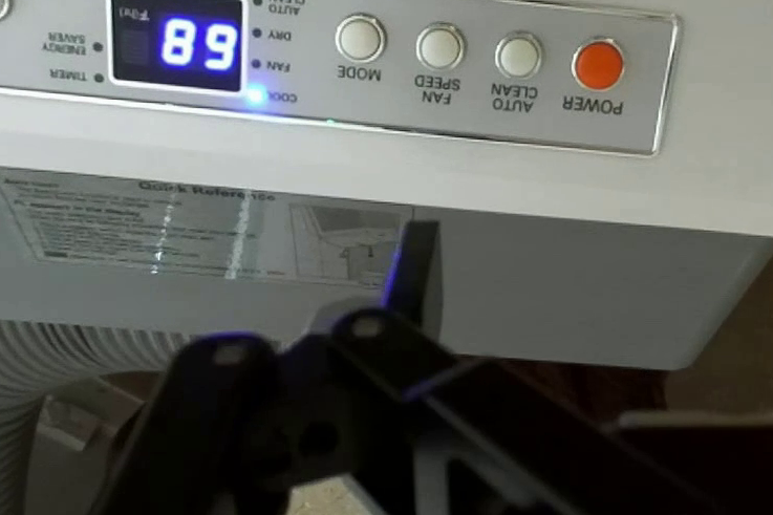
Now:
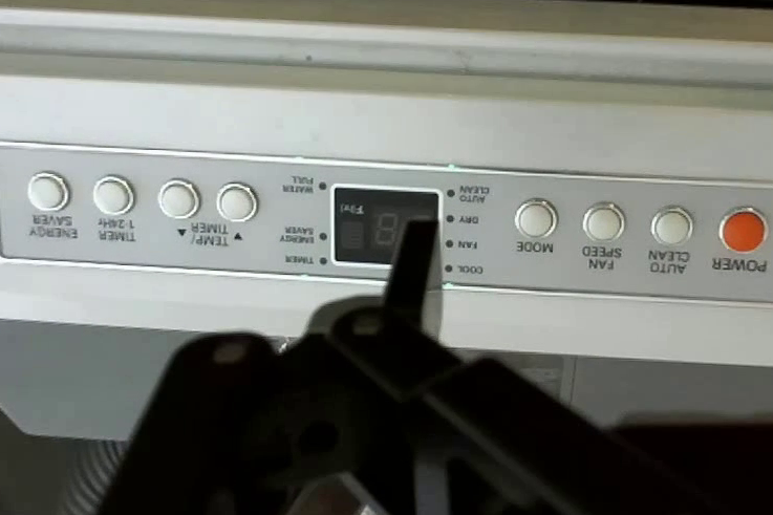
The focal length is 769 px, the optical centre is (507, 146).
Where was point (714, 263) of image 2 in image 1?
[565, 102]
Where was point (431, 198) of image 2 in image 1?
[234, 6]
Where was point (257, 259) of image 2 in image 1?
[13, 72]
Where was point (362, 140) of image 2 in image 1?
out of view
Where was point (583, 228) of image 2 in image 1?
[416, 52]
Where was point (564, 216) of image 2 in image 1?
[394, 37]
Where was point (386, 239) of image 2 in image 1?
[178, 56]
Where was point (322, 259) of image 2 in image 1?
[97, 76]
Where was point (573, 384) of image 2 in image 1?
hidden
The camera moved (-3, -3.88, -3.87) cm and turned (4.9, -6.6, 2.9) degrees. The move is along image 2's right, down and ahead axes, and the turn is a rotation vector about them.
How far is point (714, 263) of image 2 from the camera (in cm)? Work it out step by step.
Same point in image 1: (565, 102)
Lens distortion: small
Corrected for the turn = (565, 102) rotated by (-4.9, 6.6, -2.9) degrees = (654, 163)
Disparity in y = 163 - 263 = -100 px
Pixels from centre = 163 - 146 = 17 px
Depth = (focal length * move down - pixels from centre * move ahead) / disparity = (769 * (-3.88) - 17 * (-3.87)) / (-100) = (-2983.72 - (-65.79)) / (-100) = -2917.93 / (-100) = 29.2 cm
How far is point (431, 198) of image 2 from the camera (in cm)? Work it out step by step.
Same point in image 1: (234, 6)
Lens distortion: small
Corrected for the turn = (234, 6) rotated by (-4.9, 6.6, -2.9) degrees = (328, 88)
Disparity in y = 88 - 198 = -110 px
Pixels from centre = 88 - 146 = -58 px
Depth = (focal length * move down - pixels from centre * move ahead) / disparity = (769 * (-3.88) - (-58) * (-3.87)) / (-110) = (-2983.72 - 224.46) / (-110) = -3208.18 / (-110) = 29.2 cm
